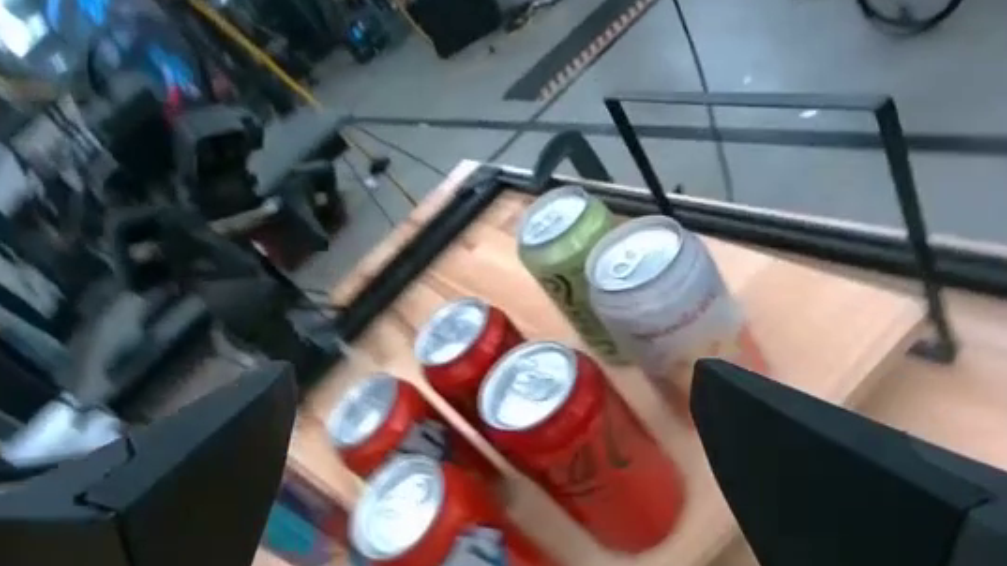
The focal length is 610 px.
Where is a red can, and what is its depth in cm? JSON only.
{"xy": [563, 424], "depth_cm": 27.9}
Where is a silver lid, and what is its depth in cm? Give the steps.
Location: (526, 392)
Edge pixels: (489, 424), (566, 347)
Size in the image = √((566 − 489)² + (424 − 347)²) = 109 px
Physical size ≈ 5.4 cm
Distance = focal length × physical size ÷ size in the image = 610 × 5.4 ÷ 109 = 30.2 cm
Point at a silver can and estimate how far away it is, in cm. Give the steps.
Location: (666, 308)
Edge pixels: (616, 340), (722, 280)
Size in the image = √((722 − 616)² + (340 − 280)²) = 122 px
Physical size ≈ 6.1 cm
Distance = focal length × physical size ÷ size in the image = 610 × 6.1 ÷ 122 = 30.5 cm
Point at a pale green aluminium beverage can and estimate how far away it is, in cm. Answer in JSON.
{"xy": [567, 220], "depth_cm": 38.4}
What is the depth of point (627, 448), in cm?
29.7
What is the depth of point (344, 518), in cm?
41.1
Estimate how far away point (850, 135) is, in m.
1.741
